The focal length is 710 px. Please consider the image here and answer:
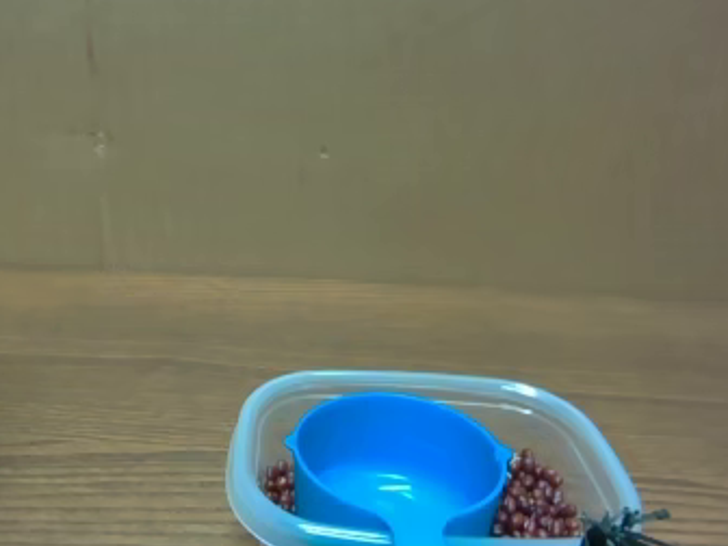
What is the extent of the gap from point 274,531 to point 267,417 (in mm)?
75

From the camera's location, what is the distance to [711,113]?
60.7cm

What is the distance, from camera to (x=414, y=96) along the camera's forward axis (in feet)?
1.91

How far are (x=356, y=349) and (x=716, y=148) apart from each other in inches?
13.16

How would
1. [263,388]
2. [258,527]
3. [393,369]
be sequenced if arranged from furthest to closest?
[393,369] → [263,388] → [258,527]

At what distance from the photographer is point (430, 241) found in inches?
24.77

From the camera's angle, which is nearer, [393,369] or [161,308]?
[393,369]

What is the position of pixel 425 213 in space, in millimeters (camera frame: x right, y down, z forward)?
(49, -50, 619)

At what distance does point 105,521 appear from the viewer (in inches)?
13.04

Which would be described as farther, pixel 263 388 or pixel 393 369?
pixel 393 369

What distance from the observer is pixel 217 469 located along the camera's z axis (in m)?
0.38

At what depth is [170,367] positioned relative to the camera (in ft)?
1.55

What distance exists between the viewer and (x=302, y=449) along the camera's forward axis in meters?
0.30

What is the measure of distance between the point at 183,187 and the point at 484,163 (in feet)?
0.82

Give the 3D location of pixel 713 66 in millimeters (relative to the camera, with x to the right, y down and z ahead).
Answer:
(258, -155, 593)

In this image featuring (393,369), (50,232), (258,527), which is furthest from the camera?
(50,232)

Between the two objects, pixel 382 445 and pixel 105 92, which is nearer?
pixel 382 445

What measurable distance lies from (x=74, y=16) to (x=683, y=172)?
1.653 feet

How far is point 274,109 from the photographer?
575 mm

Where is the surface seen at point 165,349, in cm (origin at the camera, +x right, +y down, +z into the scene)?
(-14.4, 5.6, 49.4)

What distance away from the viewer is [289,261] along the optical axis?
0.63 m

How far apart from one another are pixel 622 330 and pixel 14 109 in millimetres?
525

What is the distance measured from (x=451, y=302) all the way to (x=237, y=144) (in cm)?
22.2
